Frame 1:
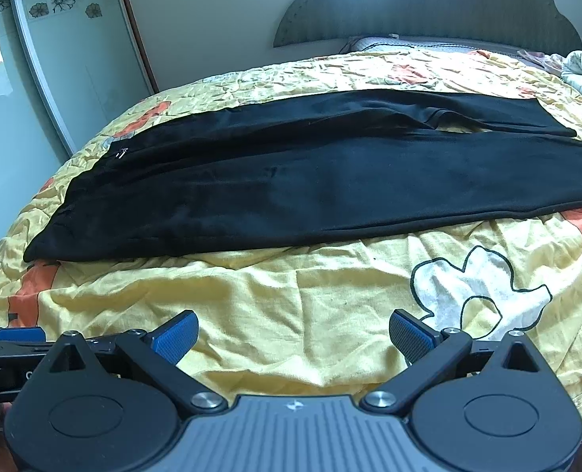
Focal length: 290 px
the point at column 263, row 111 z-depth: 383 millimetres
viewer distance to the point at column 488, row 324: 152 millimetres
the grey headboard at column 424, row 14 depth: 1133 millimetres
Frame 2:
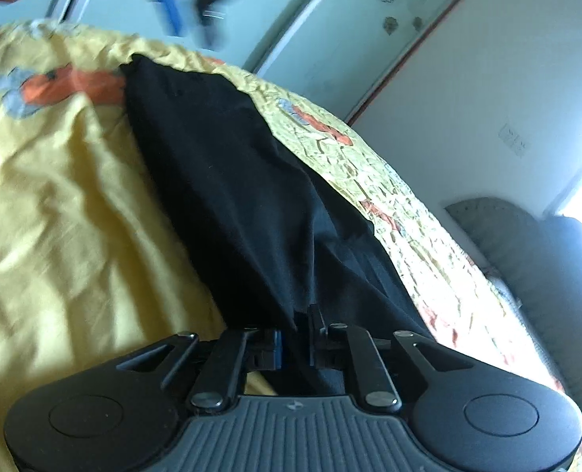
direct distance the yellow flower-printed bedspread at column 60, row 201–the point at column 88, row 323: 69 millimetres
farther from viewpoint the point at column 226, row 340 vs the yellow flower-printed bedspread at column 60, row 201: the yellow flower-printed bedspread at column 60, row 201
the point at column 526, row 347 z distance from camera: 535 millimetres
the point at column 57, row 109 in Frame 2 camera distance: 150 millimetres
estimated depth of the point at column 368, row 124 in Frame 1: 305 millimetres
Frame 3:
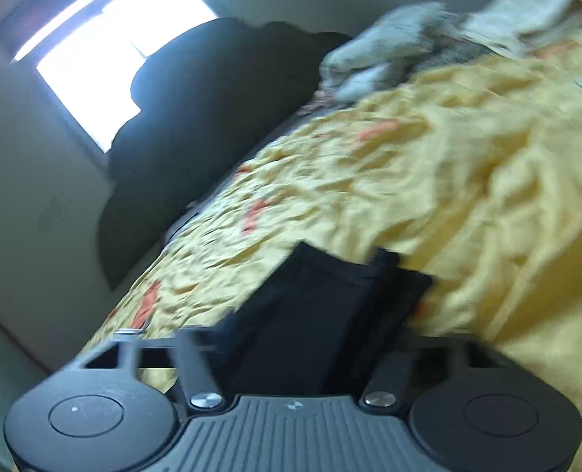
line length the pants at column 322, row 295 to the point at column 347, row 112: 499 millimetres
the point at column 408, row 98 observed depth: 387 millimetres
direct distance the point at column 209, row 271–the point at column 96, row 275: 1299 millimetres
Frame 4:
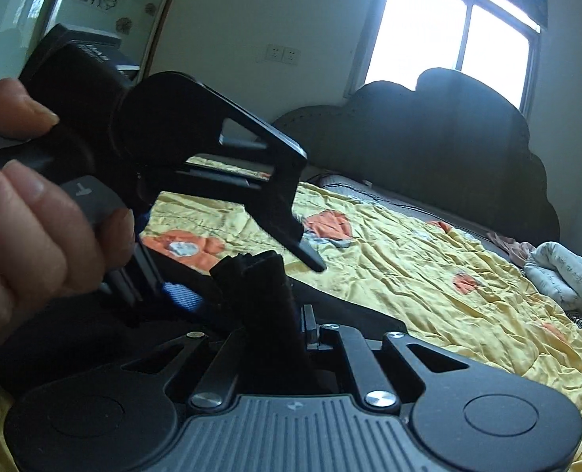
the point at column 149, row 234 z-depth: 320 millimetres
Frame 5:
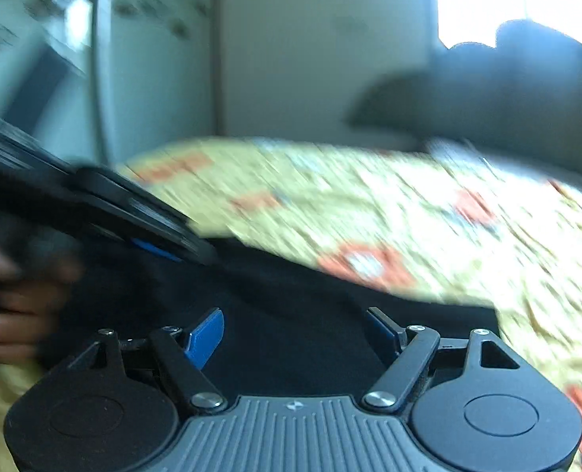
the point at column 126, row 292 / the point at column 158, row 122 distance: 1300 millimetres
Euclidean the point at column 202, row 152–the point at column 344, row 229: 571 millimetres
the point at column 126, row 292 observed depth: 235 millimetres
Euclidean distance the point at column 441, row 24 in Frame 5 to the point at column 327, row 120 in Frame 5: 827 millimetres
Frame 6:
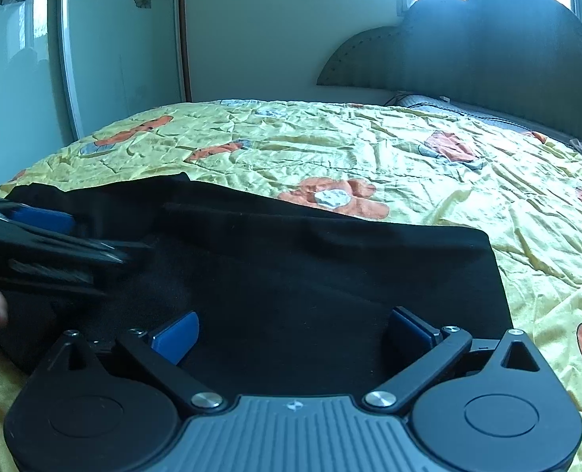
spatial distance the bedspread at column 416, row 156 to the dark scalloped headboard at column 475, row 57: 1177 millimetres
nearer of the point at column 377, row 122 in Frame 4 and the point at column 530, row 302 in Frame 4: the point at column 530, row 302 in Frame 4
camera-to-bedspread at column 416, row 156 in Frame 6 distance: 402 millimetres
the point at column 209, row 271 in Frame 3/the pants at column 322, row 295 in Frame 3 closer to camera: the pants at column 322, row 295 in Frame 3
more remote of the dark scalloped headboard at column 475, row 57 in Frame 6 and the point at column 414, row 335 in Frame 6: the dark scalloped headboard at column 475, row 57 in Frame 6
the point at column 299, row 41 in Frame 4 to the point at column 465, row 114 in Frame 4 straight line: 974 millimetres
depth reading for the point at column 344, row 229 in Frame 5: 402 millimetres
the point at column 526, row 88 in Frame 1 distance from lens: 366 millimetres
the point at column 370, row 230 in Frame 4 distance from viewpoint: 566 millimetres
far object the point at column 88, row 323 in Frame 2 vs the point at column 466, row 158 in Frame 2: the point at column 466, row 158 in Frame 2
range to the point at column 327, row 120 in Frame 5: 1448 millimetres
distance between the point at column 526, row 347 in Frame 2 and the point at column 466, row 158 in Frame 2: 1064 millimetres
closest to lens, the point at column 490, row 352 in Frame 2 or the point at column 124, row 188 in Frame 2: the point at column 124, row 188 in Frame 2
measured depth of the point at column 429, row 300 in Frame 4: 346 millimetres
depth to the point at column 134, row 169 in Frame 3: 1295 millimetres
